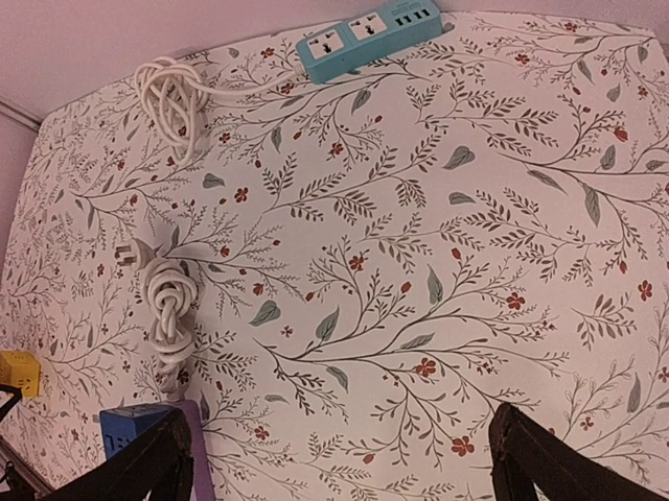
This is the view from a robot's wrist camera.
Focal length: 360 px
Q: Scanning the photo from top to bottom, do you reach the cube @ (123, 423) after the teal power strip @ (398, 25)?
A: yes
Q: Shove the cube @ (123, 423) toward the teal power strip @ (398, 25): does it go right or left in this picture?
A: right
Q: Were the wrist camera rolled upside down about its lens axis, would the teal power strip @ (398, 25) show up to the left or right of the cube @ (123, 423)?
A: left
